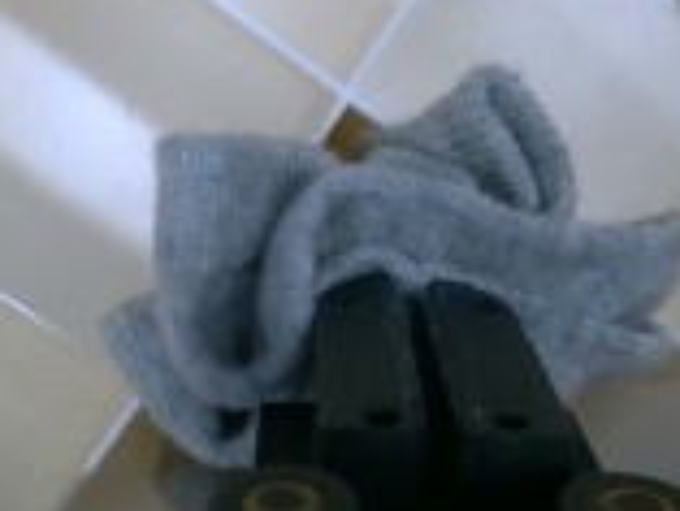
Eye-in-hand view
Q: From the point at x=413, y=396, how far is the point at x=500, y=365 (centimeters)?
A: 1.0 cm
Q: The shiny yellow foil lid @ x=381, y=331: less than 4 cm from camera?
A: I can't spot any shiny yellow foil lid.
